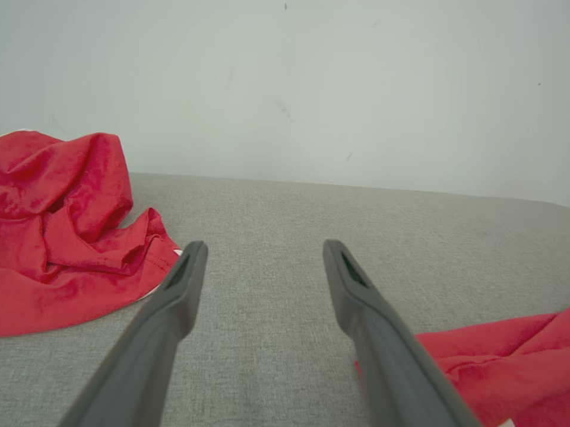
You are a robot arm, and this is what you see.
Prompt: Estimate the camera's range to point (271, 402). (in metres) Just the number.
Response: 0.176

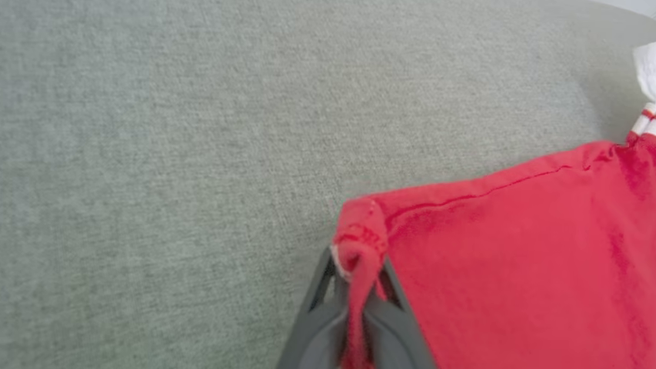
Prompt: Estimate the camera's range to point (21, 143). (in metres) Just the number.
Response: 0.121

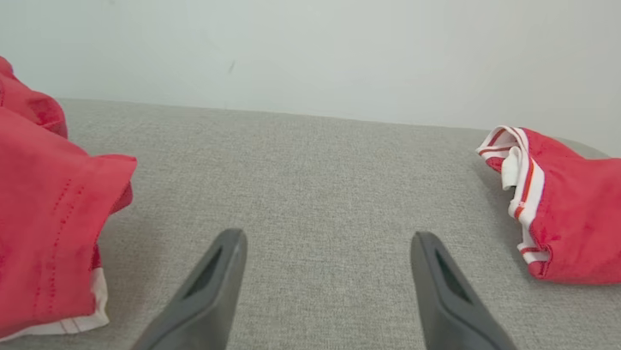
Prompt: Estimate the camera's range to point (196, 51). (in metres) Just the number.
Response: 0.601

